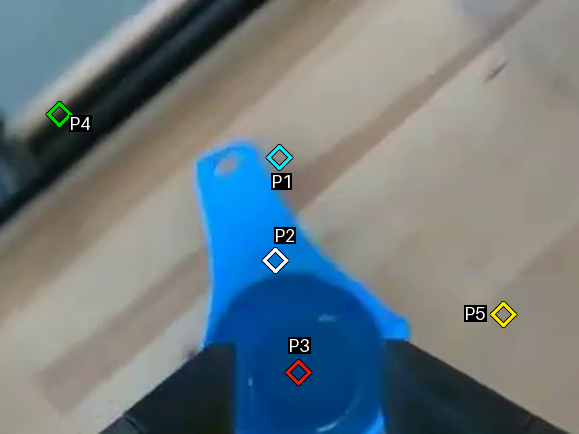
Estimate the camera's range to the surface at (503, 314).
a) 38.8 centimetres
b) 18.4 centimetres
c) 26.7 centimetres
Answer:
c
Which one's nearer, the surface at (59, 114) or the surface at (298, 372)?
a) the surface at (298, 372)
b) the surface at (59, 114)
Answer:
a
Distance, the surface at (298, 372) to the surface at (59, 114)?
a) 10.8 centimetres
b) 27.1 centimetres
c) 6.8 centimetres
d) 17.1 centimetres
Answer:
d
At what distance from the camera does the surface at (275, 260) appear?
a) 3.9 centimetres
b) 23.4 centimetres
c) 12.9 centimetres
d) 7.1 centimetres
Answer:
b
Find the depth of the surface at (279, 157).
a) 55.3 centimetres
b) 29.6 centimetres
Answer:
b
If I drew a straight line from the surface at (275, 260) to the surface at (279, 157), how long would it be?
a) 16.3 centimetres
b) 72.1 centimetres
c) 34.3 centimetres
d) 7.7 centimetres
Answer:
d
